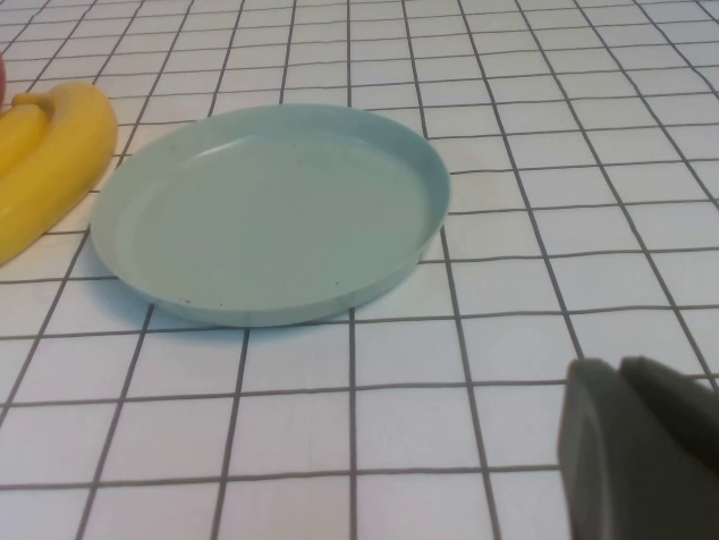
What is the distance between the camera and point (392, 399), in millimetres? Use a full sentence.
Point (392, 399) appears at a camera distance of 293 millimetres.
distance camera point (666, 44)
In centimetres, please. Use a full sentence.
Relative to the camera, point (666, 44) sits at a depth of 57.8 centimetres.
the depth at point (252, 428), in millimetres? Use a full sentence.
The z-distance from the camera to point (252, 428) is 284 millimetres.
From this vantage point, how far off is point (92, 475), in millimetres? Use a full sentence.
Point (92, 475) is at a depth of 270 millimetres.
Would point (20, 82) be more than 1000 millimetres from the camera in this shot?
No
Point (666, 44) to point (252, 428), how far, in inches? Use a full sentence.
The straight-line distance between point (666, 44) and point (252, 428) is 19.2 inches.
